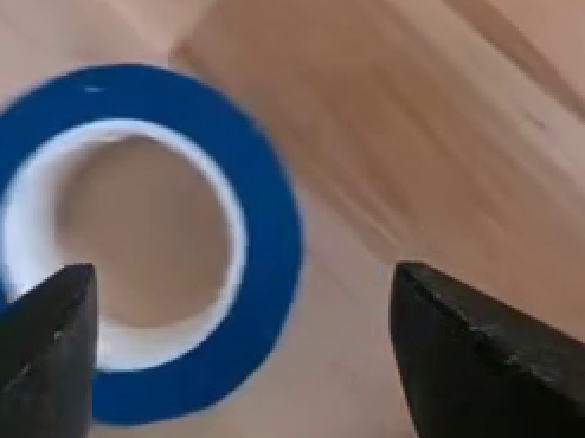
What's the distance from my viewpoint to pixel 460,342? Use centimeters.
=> 8.9 centimeters
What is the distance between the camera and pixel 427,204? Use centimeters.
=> 15.2 centimeters
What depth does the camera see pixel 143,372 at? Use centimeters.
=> 13.7 centimeters
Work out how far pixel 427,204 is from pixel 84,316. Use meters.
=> 0.080 meters
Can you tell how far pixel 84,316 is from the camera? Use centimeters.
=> 9.3 centimeters
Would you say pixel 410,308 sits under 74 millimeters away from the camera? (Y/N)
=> N
